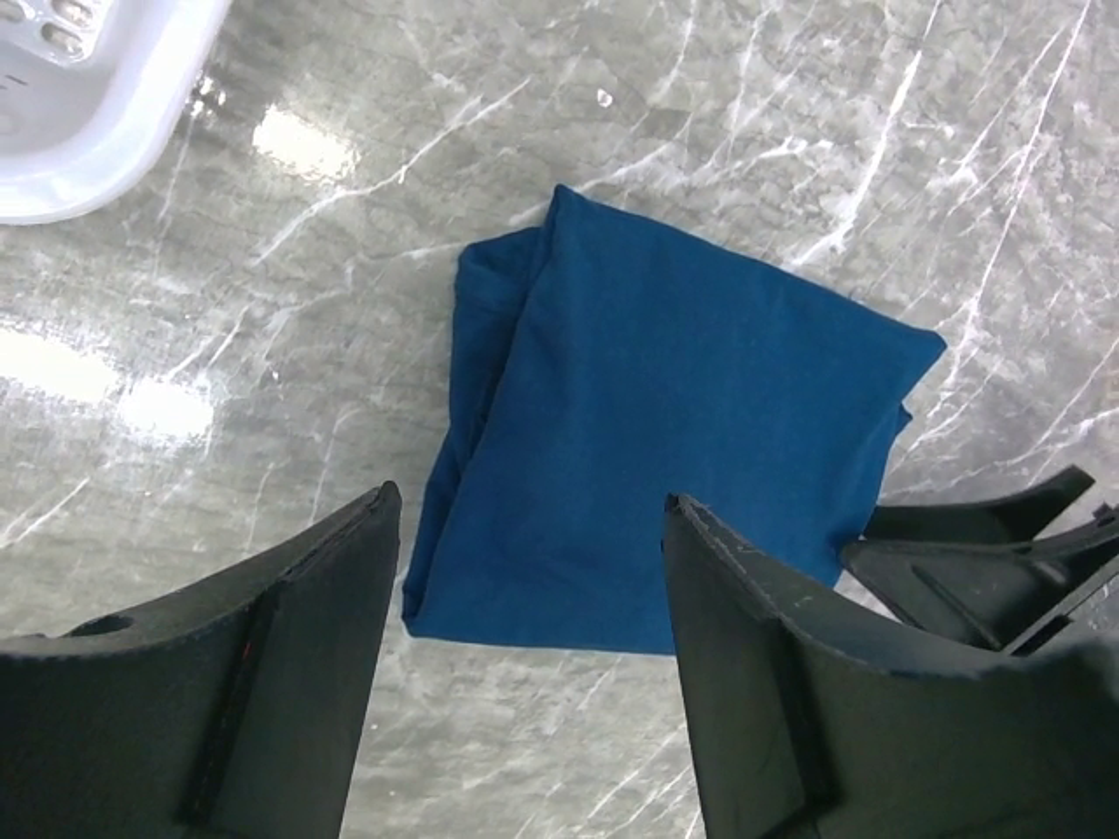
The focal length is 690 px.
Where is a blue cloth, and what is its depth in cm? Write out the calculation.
Pixel: (639, 362)
Endpoints: (570, 647), (722, 250)
Span in the image = sqrt((722 - 570)^2 + (647 - 250)^2) = 425 px
True span ≈ 20.3 cm
Distance from the camera = focal length * true span / span in the image = 690 * 20.3 / 425 = 33.0 cm
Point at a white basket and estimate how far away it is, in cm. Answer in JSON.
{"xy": [133, 44], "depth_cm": 14.9}
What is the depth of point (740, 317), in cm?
31.8
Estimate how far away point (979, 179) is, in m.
0.372
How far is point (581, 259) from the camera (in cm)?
28.3
